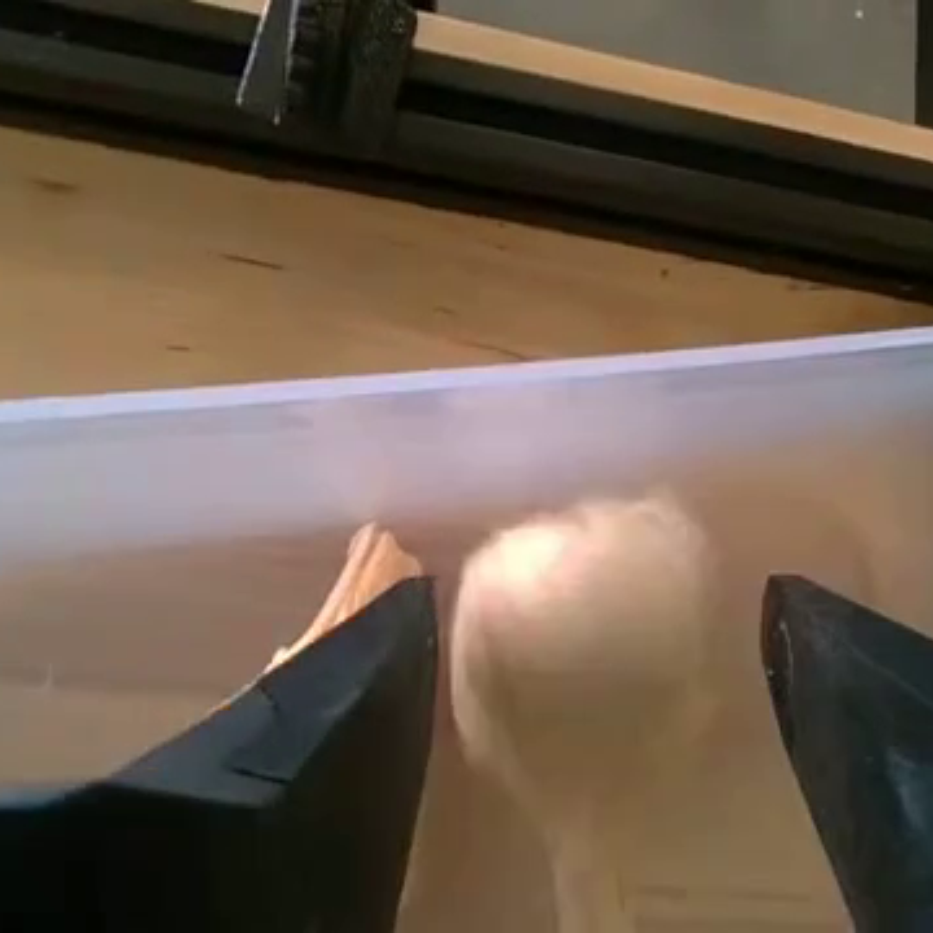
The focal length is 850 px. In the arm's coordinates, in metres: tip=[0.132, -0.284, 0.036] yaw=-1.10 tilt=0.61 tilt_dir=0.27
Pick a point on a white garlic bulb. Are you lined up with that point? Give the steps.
White garlic bulb: at (587, 651)
Where the gripper would land if lowered vertically: (571, 626)
Error right in the image ≈ 0.004 m
Error up in the image ≈ -0.004 m
Image right, in the arm's axes = (cos(yaw), sin(yaw)) = (cos(-1.10), sin(-1.10)) = (0.454, -0.891)
Image up, in the arm's axes = (-sin(yaw), cos(yaw)) = (0.891, 0.454)
Move = error right · image right + error up · image up = 0.004 · (0.454, -0.891) + (-0.004) · (0.891, 0.454) = (-0.002, -0.005) m
New position = tip + move = (0.132, -0.284) + (-0.002, -0.005) = (0.130, -0.289) m
Distance to move = √((-0.002)² + (-0.005)²) = 0.005 m
Lined up (within 0.02 m)? 0.005 < 0.02, so yes
